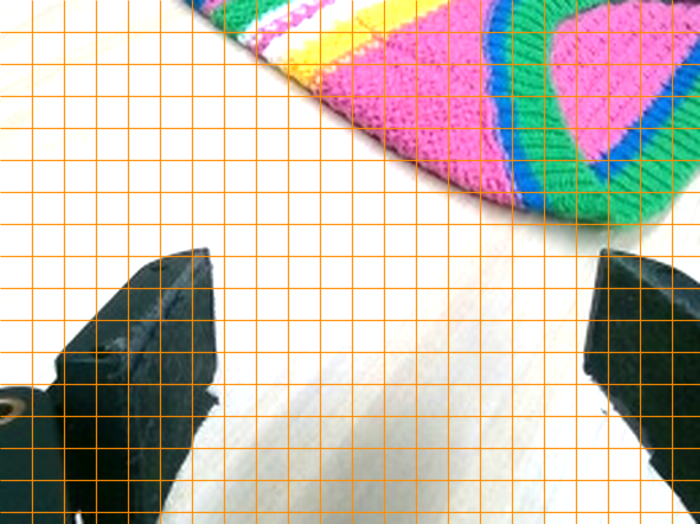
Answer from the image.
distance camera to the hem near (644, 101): 19.0 cm
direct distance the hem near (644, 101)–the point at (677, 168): 2.9 cm
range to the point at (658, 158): 17.7 cm
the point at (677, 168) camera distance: 17.5 cm
